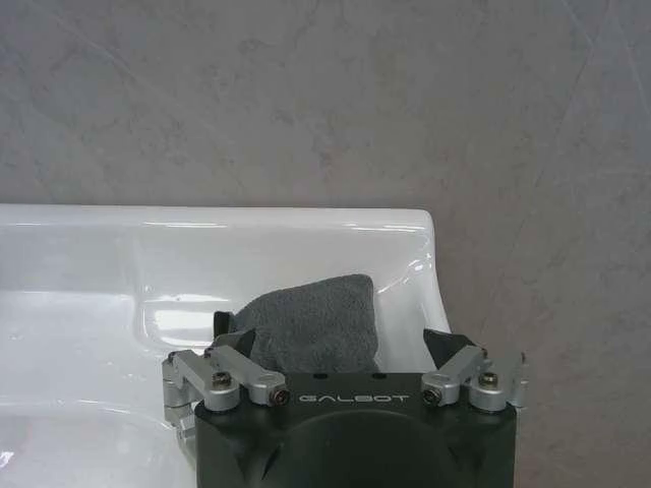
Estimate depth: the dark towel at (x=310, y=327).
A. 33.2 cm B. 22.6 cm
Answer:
B.
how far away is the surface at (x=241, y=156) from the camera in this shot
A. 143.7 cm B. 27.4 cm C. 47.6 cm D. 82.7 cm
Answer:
B.
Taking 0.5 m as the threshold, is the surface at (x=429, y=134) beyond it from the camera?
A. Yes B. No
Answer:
B.
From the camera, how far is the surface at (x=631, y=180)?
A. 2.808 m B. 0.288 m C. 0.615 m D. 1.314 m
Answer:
B.
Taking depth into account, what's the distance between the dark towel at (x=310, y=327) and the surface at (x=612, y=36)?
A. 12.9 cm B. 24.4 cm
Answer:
B.
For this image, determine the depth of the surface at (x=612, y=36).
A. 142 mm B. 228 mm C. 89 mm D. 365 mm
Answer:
B.
